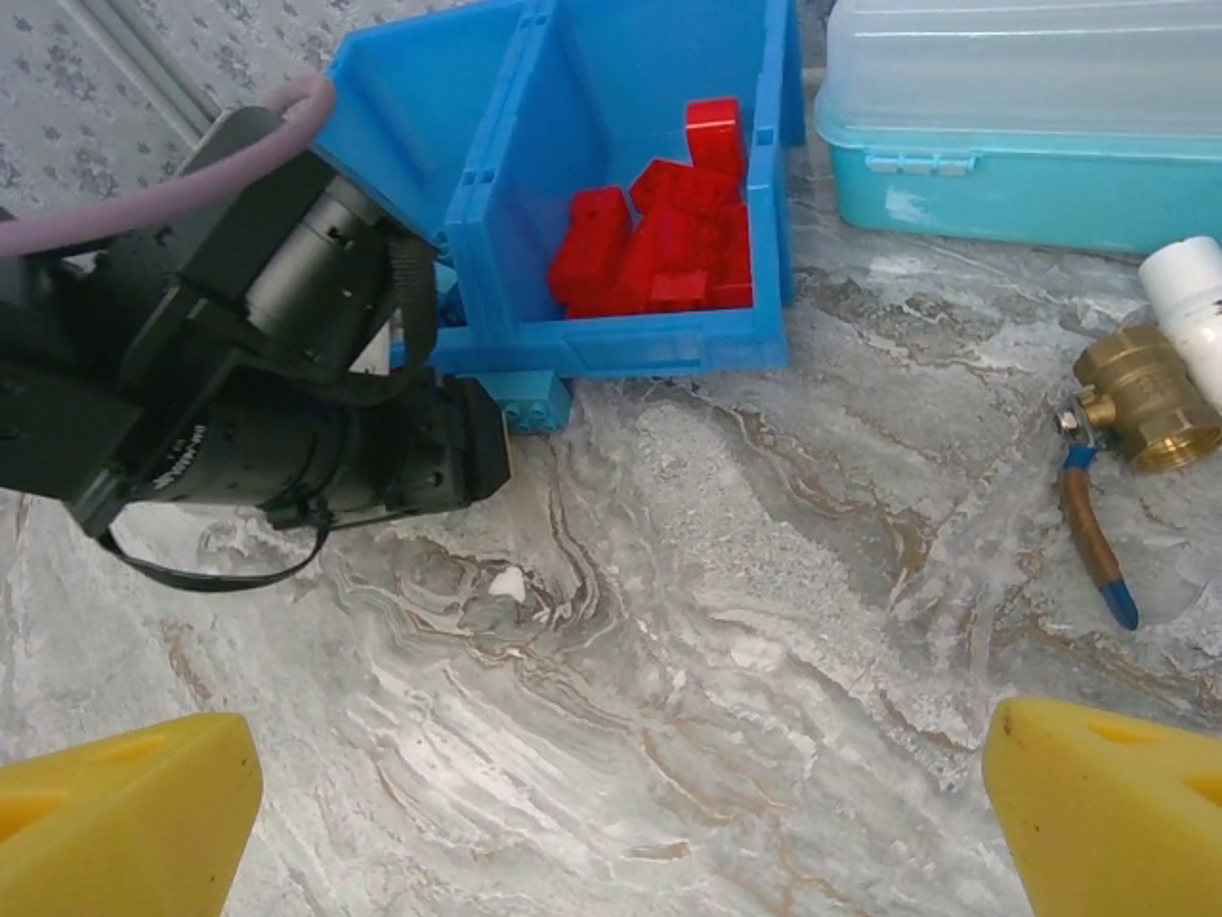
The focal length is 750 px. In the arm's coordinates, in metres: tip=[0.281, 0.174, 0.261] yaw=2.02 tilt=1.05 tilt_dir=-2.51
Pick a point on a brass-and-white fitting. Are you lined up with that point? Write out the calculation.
Brass-and-white fitting: pixel (1146, 402)
Spot straight below the gripper: (810, 876)
Gap right in the picture ≈ 0.168 m
Gap up in the picture ≈ 0.163 m
Picture right, in the arm's axes = (cos(yaw), sin(yaw)) = (cos(2.02), sin(2.02)) = (-0.434, 0.901)
Picture up, in the arm's axes = (-sin(yaw), cos(yaw)) = (-0.901, -0.434)
Move = gap right × picture right + gap up × picture up = 0.168 × (-0.434, 0.901) + 0.163 × (-0.901, -0.434) = (-0.220, 0.081) m
New position = tip + move = (0.281, 0.174) + (-0.220, 0.081) = (0.061, 0.255) m
Length of the move = √((-0.220)² + 0.081²) = 0.234 m
Lined up (within 0.02 m)? 0.234 ≥ 0.02, so no
